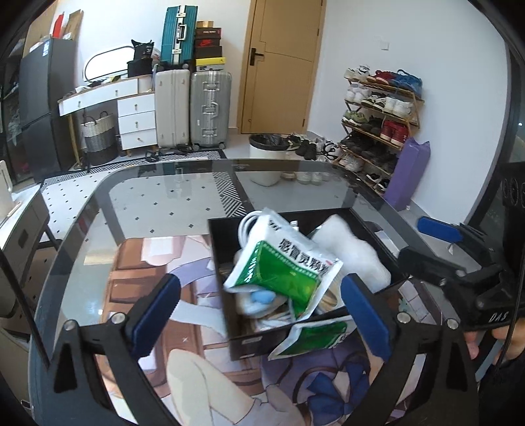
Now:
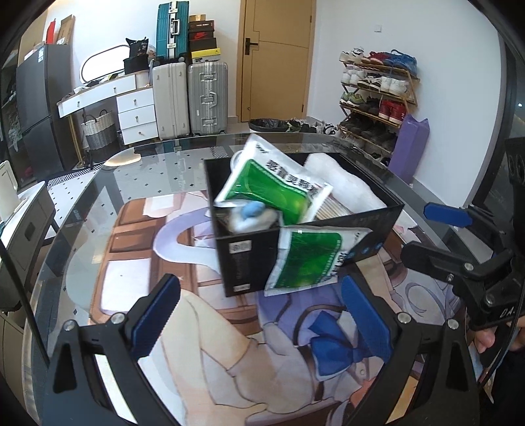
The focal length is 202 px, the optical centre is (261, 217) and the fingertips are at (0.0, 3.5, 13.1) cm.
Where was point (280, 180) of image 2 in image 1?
[292, 262]
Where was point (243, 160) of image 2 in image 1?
[255, 240]
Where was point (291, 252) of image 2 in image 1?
[298, 340]
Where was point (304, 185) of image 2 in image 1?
[315, 266]
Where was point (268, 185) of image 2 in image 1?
[280, 271]
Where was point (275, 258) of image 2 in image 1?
[282, 340]
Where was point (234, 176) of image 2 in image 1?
[245, 258]
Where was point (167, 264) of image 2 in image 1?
[171, 323]
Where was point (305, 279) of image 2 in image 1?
[307, 350]
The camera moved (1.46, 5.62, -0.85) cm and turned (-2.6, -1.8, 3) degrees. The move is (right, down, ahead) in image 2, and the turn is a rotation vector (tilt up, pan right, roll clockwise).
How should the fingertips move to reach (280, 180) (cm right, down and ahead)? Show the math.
In image 1: (292, 262)
Lens distortion: small
Without the rotation = (292, 262) rotated by (2.6, 1.8, -3) degrees = (300, 251)
Shift in y = 251 - 180 = 71 px
Pixels from centre = 251 - 217 = 34 px
Depth = (focal length * move down - pixels from centre * move ahead) / shift = (202 * 5.62 - 34 * (-0.85)) / 71 = (1135.24 - (-28.9)) / 71 = 1164.14 / 71 = 16.4 cm
Right of the camera = (x - centre x) * depth / focal length = (280 - 261) * 16.4 / 202 = 1.5 cm
Down from the camera = (y - centre y) * depth / focal length = (180 - 217) * 16.4 / 202 = -3.0 cm
From the fingertips = (right, down, depth) - fingertips = (1.5, -3.0, 16.4) - (0.0, 3.5, 13.1) = (1.5, -6.5, 3.3) cm
If I closed now, would that point be between the fingertips? no
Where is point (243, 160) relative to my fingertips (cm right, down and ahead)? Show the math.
In image 1: (255, 240)
Lens distortion: small
Without the rotation = (255, 240) rotated by (2.6, 1.8, -3) degrees = (262, 231)
Shift in y = 231 - 160 = 71 px
Pixels from centre = 231 - 217 = 14 px
Depth = (focal length * move down - pixels from centre * move ahead) / shift = (202 * 5.62 - 14 * (-0.85)) / 71 = (1135.24 - (-11.9)) / 71 = 1147.14 / 71 = 16.2 cm
Right of the camera: about -1.4 cm
Down from the camera: about -4.8 cm
From the fingertips = (right, down, depth) - fingertips = (-1.4, -4.8, 16.2) - (0.0, 3.5, 13.1) = (-1.4, -8.3, 3.1) cm
If I closed now, would that point be between the fingertips? no
